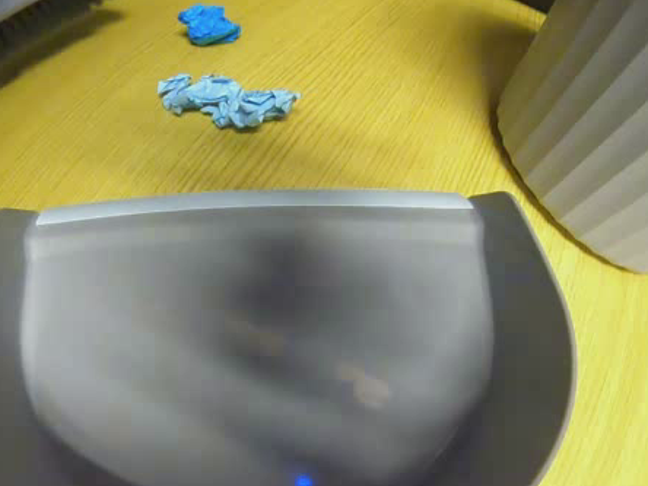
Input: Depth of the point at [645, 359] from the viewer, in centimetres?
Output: 24.3 centimetres
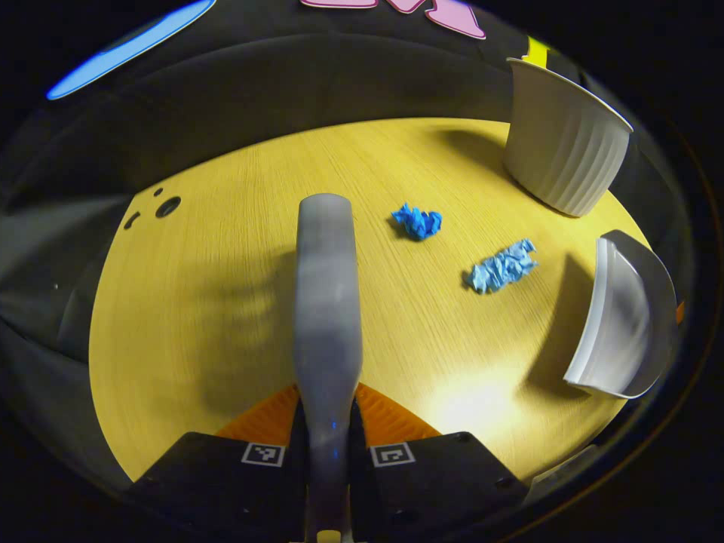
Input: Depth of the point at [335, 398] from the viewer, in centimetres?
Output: 9.7 centimetres
